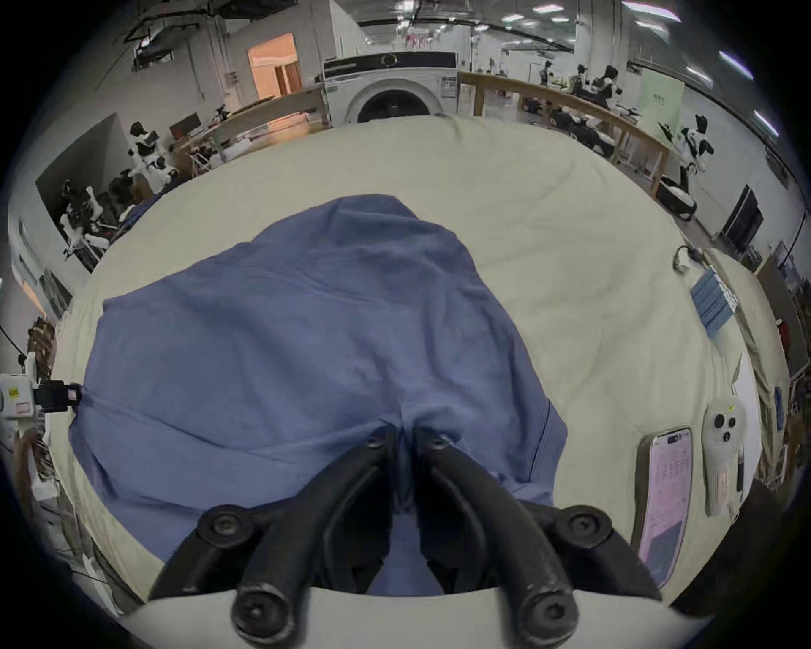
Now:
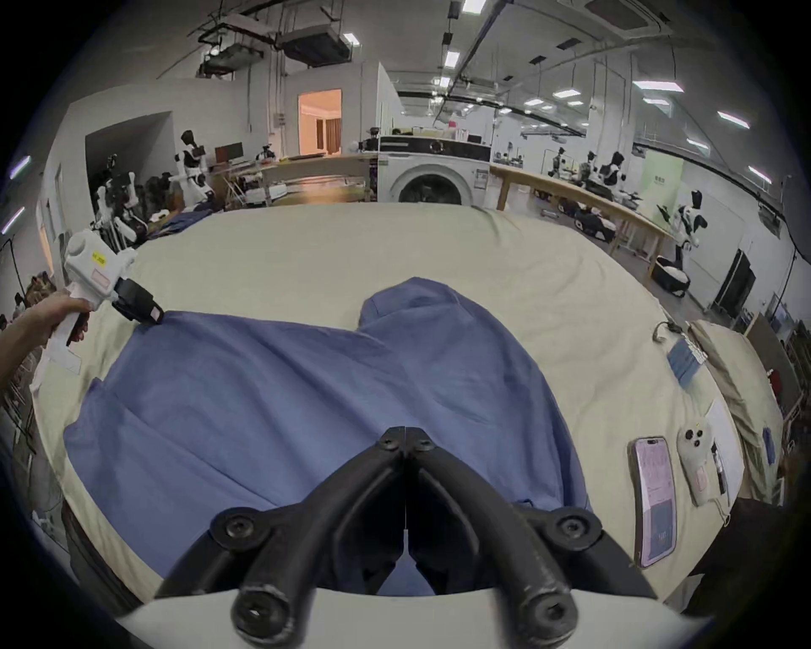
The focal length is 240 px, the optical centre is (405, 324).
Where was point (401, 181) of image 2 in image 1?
[357, 104]
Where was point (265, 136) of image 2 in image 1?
[219, 99]
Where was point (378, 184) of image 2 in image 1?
[330, 111]
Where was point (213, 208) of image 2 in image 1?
[177, 183]
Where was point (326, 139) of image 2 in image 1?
[289, 84]
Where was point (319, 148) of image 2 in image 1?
[276, 94]
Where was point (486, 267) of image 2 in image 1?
[436, 175]
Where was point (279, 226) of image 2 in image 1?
[212, 187]
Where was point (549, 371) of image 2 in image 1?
[519, 324]
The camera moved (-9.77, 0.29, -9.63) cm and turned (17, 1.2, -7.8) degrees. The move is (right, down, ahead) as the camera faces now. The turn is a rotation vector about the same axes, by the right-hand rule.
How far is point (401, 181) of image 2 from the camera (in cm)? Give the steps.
In image 1: (357, 104)
Lens distortion: too large to triangulate
Depth by eye ≈ 111.8 cm
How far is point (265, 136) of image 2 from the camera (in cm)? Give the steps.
In image 1: (219, 99)
Lens distortion: too large to triangulate
Depth by eye ≈ 367.7 cm
